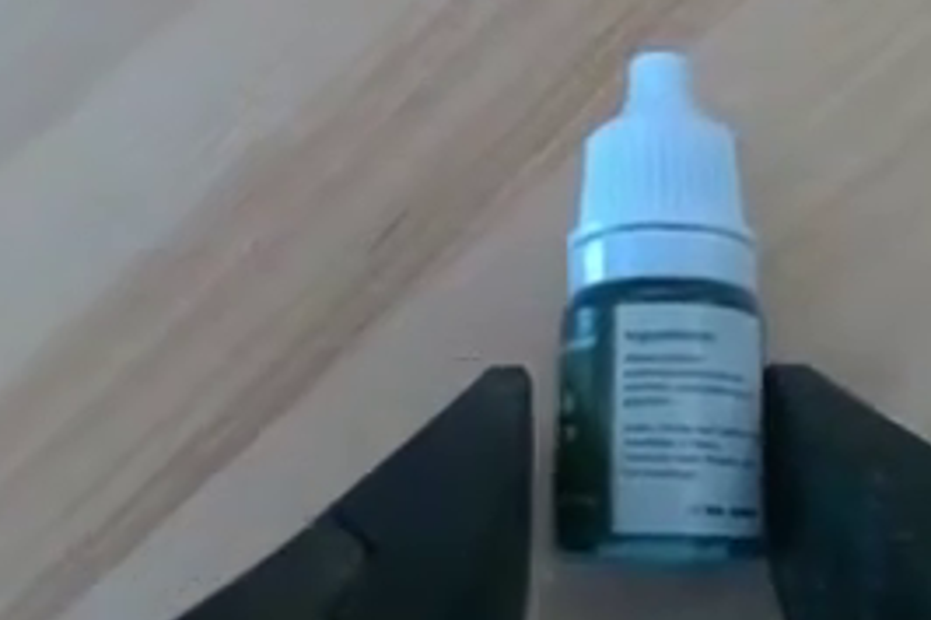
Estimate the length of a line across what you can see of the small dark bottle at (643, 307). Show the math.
True span ≈ 1.6 cm
Opposite edges: (569, 309), (758, 306)
Span in pixels = √((758 - 569)² + (309 - 306)²) = 189 px
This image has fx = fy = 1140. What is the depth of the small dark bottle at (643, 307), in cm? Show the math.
Distance from the camera = focal length × true span / span in pixels = 1140 × 1.6 / 189 = 9.7 cm
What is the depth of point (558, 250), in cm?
11.4
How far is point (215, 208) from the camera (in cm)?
12.1
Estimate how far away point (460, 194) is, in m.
0.12
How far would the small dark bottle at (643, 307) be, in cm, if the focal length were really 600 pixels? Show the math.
Distance from the camera = focal length × true span / span in pixels = 600 × 1.6 / 189 = 5.1 cm
